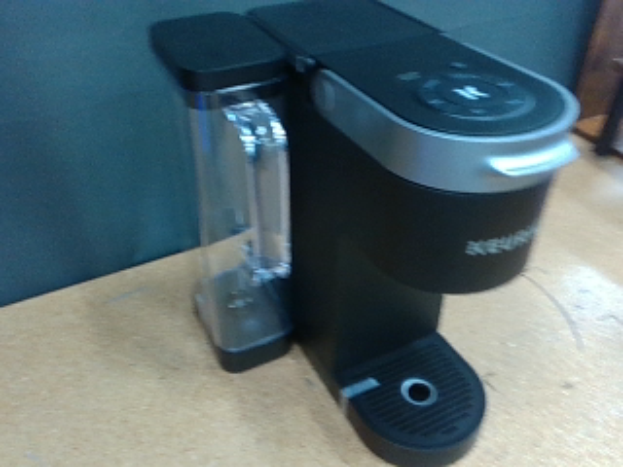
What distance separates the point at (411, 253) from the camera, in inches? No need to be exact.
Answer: The depth is 15 inches.
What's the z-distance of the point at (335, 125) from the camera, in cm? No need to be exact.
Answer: I'd say 40 centimeters.
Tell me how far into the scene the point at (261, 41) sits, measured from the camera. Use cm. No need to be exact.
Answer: 44 centimeters, roughly.
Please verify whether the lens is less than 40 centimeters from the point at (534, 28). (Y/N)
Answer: N
